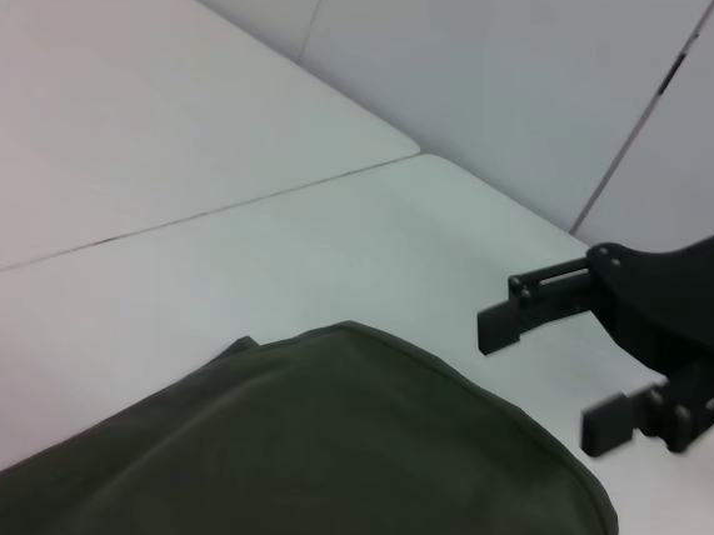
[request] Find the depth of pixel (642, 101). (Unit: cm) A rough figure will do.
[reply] 73cm
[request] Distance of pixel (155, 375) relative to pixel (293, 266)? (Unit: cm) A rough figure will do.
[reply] 16cm
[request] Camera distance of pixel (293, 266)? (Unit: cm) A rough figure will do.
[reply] 53cm
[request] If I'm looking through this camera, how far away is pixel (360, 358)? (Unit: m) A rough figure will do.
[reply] 0.45m
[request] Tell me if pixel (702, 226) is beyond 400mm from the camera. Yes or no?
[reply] Yes
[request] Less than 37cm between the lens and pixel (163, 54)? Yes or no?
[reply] No
